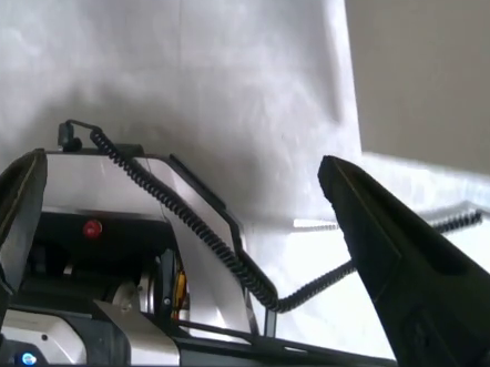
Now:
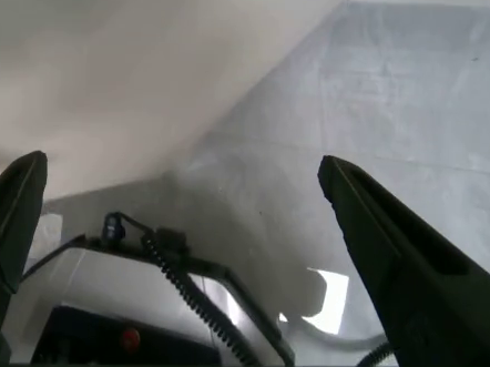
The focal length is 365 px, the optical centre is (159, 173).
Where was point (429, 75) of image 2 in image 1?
out of view
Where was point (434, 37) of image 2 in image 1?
out of view
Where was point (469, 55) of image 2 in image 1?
out of view
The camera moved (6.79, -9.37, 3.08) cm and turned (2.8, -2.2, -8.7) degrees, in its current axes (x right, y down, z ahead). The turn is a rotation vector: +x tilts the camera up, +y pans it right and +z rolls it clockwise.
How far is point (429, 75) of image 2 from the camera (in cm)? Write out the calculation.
In image 1: out of view, so can't triangulate
Depth ≈ 63.1 cm
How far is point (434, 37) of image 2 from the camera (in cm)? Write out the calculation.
In image 1: out of view, so can't triangulate
Depth ≈ 62.5 cm
